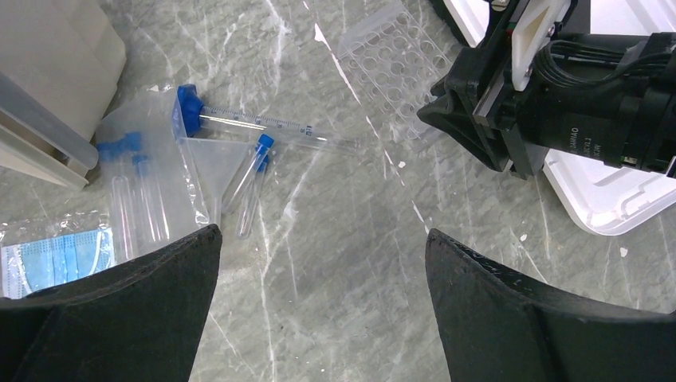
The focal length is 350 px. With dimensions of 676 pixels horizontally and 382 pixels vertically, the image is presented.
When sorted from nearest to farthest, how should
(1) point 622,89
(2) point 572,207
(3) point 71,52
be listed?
(1) point 622,89 → (3) point 71,52 → (2) point 572,207

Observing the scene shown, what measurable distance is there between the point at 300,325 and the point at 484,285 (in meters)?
0.259

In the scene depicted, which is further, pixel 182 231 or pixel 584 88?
pixel 182 231

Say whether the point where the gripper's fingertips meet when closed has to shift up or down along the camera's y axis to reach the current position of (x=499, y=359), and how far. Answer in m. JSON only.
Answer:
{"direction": "down", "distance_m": 0.022}

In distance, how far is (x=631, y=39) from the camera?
147 mm

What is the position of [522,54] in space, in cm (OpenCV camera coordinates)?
(8.0, -6.0, 14.8)

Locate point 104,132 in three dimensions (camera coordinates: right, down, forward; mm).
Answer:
(-217, -57, 317)

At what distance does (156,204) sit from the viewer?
1.061 feet

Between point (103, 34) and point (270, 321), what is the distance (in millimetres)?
292

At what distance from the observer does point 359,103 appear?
0.354 meters

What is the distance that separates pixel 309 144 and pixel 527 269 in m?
0.249

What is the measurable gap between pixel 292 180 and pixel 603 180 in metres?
0.291

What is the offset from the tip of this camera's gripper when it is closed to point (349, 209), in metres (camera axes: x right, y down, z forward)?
(0.018, -0.001, 0.187)

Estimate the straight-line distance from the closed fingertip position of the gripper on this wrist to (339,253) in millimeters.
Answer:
185

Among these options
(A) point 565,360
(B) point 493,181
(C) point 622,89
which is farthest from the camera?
(B) point 493,181

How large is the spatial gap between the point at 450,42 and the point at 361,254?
24.8 centimetres

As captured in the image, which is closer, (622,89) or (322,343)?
(622,89)

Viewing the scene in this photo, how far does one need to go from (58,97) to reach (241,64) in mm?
160

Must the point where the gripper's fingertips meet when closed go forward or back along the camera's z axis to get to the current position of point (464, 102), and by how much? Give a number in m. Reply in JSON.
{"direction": "forward", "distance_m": 0.018}

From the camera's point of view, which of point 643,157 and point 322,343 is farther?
point 322,343

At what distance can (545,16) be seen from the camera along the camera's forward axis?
0.145 m

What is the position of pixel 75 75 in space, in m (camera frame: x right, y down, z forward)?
(-0.208, -0.094, 0.270)

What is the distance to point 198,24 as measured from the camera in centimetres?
35.6

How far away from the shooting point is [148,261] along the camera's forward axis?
10.0cm

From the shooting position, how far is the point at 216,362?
307 mm

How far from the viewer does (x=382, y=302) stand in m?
0.325

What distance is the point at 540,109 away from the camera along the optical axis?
0.546ft
